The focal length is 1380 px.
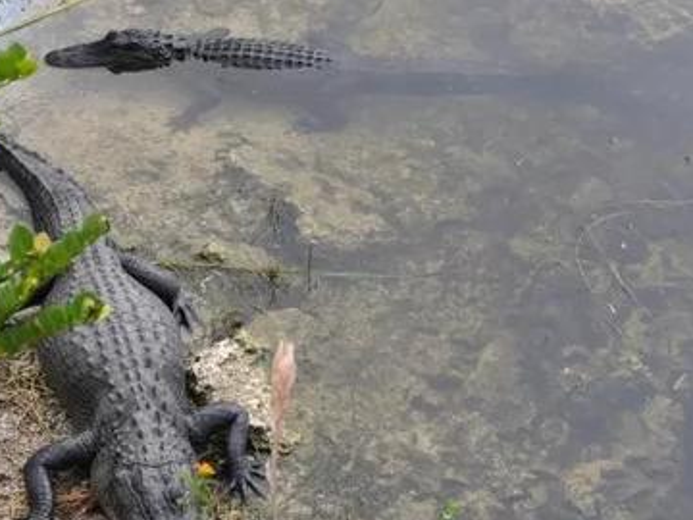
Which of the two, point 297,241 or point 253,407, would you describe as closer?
point 253,407

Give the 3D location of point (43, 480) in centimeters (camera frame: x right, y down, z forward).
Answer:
(-110, 80, 495)

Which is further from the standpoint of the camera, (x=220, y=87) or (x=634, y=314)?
(x=220, y=87)

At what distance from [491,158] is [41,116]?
231 cm

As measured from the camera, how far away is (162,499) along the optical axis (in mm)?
4856

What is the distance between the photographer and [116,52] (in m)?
7.49

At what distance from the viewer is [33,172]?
20.9 feet

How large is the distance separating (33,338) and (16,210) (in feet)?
12.4

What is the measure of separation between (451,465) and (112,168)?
2.41m

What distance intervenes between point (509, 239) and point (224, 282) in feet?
4.45

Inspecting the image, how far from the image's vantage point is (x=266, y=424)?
526 centimetres

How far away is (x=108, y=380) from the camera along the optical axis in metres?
5.34

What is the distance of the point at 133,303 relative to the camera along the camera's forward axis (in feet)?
18.9

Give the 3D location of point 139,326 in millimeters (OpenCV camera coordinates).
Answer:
(-845, 271, 5624)

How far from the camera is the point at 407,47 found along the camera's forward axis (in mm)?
7791

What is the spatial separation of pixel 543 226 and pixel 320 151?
121 centimetres

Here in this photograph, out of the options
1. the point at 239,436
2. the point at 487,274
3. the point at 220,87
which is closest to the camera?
the point at 239,436

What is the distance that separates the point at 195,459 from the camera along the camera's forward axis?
521cm

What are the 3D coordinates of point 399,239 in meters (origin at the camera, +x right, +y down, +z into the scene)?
(0.24, -0.09, 6.43)

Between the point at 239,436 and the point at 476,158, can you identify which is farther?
the point at 476,158

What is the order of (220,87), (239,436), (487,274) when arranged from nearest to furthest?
(239,436), (487,274), (220,87)

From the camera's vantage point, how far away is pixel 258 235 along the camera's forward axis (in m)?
6.37

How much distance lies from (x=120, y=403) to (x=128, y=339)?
376 mm
